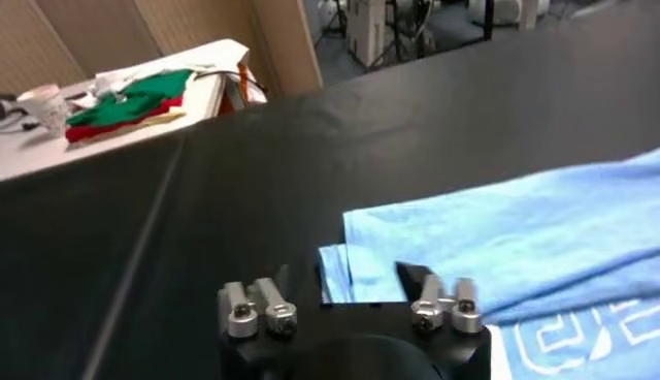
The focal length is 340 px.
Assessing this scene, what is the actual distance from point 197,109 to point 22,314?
43.2cm

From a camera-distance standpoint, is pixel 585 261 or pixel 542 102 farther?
pixel 542 102

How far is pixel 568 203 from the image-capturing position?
0.28 metres

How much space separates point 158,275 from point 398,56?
2.20 m

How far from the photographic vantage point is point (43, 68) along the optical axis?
163.0 centimetres

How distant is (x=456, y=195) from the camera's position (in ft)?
1.06

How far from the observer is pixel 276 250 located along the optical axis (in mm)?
341

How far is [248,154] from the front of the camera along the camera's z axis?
1.605 feet

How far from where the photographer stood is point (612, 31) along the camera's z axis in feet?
1.66

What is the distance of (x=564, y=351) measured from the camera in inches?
8.10

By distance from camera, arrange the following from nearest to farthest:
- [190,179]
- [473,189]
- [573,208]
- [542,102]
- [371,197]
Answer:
[573,208]
[473,189]
[371,197]
[542,102]
[190,179]

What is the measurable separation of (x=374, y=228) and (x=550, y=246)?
0.14 m

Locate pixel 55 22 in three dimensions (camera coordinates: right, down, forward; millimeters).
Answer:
(-1281, -785, 1562)

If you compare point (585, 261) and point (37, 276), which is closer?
point (585, 261)

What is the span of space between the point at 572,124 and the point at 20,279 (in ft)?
2.19

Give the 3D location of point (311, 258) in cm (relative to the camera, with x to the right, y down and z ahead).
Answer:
(-1.8, 6.4, 32.3)

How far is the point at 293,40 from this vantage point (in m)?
1.49

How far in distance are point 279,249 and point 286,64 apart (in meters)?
1.54

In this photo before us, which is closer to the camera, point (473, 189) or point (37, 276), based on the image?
point (473, 189)

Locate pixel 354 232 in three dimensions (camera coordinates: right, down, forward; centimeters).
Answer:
(2.2, 3.8, 31.4)

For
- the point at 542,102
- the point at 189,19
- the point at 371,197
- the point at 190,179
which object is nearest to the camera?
the point at 371,197

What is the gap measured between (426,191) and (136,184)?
0.42m

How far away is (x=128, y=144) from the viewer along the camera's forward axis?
0.61m
